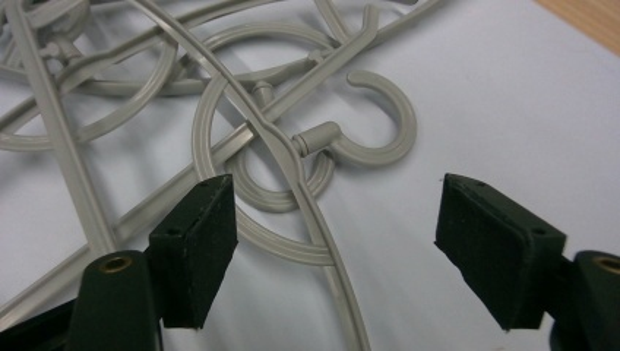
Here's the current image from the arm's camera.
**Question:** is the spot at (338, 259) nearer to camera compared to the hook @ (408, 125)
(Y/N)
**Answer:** Y

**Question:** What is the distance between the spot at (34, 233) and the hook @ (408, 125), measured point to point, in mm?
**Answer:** 222

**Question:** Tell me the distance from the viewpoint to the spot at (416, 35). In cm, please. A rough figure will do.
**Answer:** 23

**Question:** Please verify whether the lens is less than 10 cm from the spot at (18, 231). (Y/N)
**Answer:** N

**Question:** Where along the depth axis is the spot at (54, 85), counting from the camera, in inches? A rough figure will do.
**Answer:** 7

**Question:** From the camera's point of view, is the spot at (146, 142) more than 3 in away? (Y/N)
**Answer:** Y

